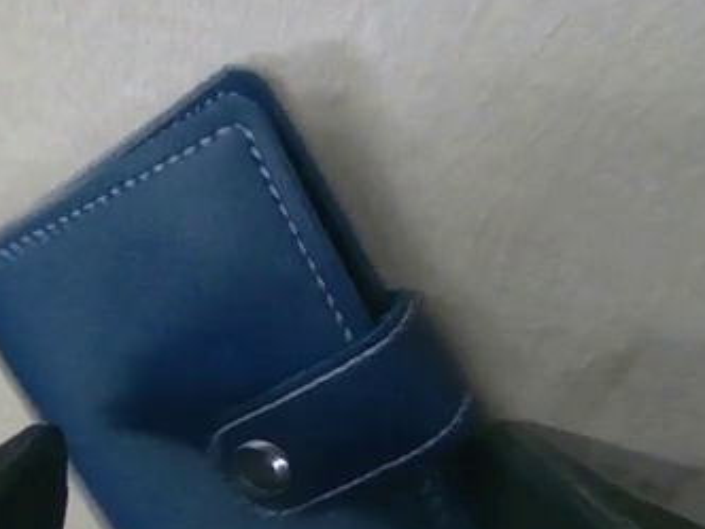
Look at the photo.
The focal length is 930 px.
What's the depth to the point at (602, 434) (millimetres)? ~143 millimetres
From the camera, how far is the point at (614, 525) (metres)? ~0.099 metres
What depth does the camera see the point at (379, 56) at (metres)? ~0.137 metres
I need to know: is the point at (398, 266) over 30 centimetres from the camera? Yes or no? no
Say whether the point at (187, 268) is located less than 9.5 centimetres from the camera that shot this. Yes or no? no
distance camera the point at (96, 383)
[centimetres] ~16.0 centimetres
